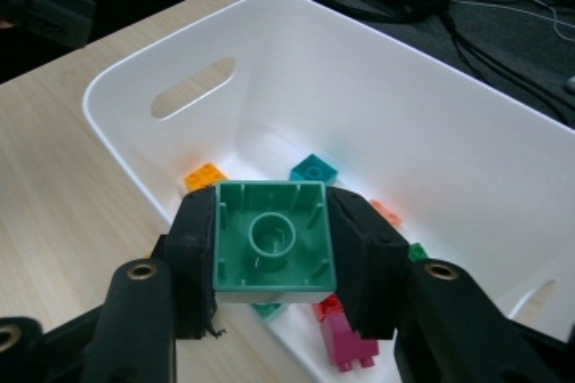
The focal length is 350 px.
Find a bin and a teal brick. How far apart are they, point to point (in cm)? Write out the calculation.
Bin: pixel (141, 72), depth ≈ 23.5 cm
Teal brick: pixel (313, 169), depth ≈ 31.9 cm
Offset in the image plane ≈ 14.8 cm
Depth offset = 31.9 - 23.5 = 8.4 cm
Straight-line distance = sqrt(offset in the image plane^2 + depth offset^2) = sqrt(14.8^2 + 8.4^2) = 17.0 cm
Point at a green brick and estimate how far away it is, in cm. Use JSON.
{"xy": [273, 236], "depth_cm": 9.9}
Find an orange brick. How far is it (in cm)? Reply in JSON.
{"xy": [205, 174], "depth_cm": 32.4}
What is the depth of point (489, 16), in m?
1.620
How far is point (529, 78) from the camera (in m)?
1.381
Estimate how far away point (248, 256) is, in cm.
9.6
